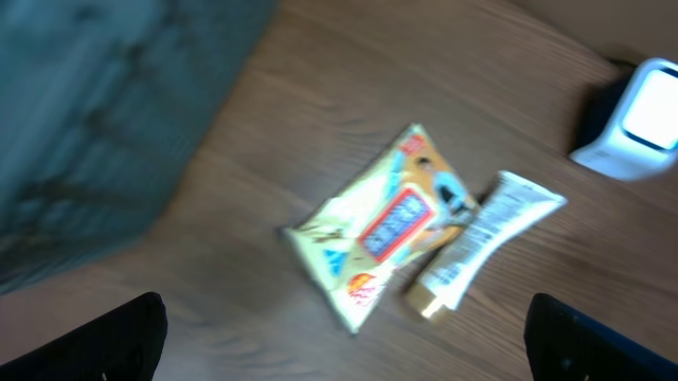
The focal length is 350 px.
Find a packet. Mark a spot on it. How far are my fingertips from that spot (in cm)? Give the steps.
Where the fingertips would meet: at (336, 313), depth ≈ 9.5 cm
Packet: at (404, 210), depth ≈ 37.3 cm
Forward = object depth - fingertip depth = 37.3 - 9.5 = 27.8 cm
Right of the fingertips ≈ 7.0 cm
Down from the fingertips ≈ -1.4 cm
Straight-line distance = √(forward² + right² + down²) = √(27.8² + 7.0² + (-1.4)²) = 28.7 cm
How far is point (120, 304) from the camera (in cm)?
35.7
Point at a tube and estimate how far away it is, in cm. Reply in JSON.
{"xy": [521, 201], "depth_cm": 39.0}
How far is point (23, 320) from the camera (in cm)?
34.2
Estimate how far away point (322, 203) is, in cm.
40.0
